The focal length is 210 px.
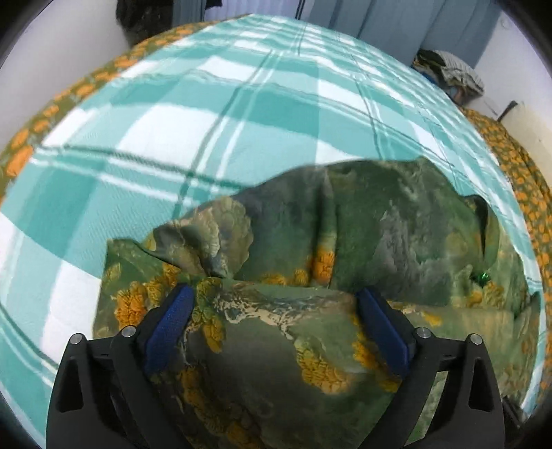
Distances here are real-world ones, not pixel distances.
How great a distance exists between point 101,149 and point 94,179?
0.123 feet

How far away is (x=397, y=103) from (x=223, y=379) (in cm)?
49.6

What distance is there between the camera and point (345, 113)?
231 mm

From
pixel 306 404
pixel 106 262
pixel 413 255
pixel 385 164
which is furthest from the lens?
pixel 385 164

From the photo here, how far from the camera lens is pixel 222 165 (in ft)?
0.487

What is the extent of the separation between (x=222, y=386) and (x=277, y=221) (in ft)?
0.283

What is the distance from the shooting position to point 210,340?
3.12 inches

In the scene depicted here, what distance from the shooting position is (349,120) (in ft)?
0.733

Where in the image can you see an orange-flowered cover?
[524,180]

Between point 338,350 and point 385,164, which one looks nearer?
point 338,350

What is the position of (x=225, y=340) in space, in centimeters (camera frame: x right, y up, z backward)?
(-2.0, -4.6, -7.8)

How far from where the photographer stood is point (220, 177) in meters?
0.143

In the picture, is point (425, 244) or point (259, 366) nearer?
point (259, 366)

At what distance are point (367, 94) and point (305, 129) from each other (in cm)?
22.5

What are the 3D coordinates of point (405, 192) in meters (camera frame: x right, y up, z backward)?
(0.100, 0.028, -0.139)

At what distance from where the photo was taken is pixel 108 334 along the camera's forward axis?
68 mm

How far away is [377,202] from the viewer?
0.127 meters

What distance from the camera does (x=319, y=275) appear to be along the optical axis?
0.107m
